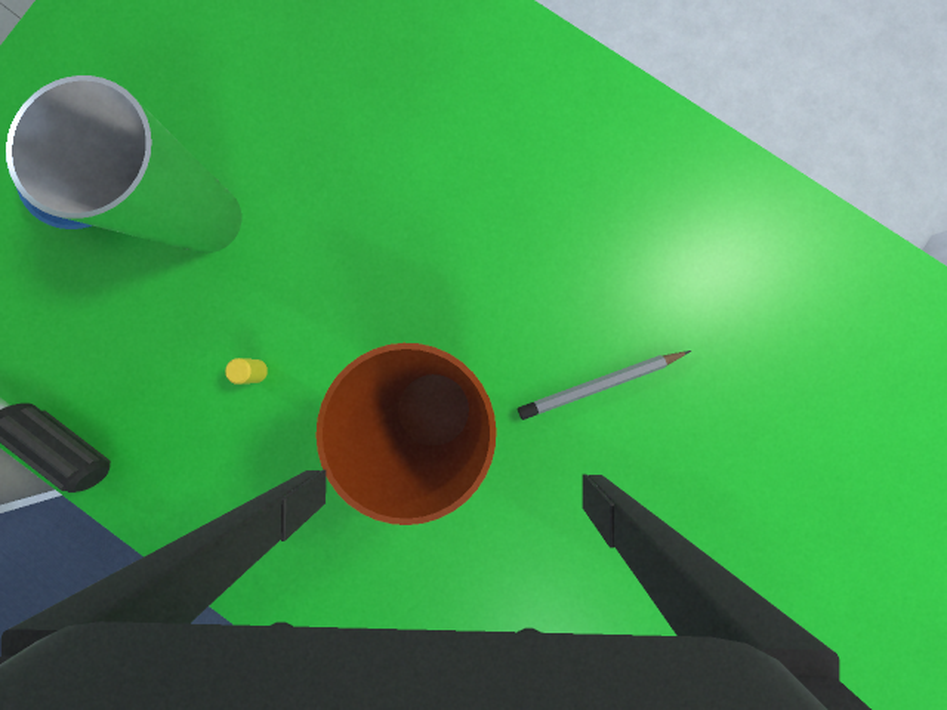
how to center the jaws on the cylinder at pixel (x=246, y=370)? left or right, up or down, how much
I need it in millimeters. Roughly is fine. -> 156 millimeters left, 42 millimeters up
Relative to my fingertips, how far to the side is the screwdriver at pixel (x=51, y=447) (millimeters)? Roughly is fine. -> 293 millimeters left
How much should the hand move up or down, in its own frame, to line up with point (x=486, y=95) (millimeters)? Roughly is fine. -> 260 millimeters up
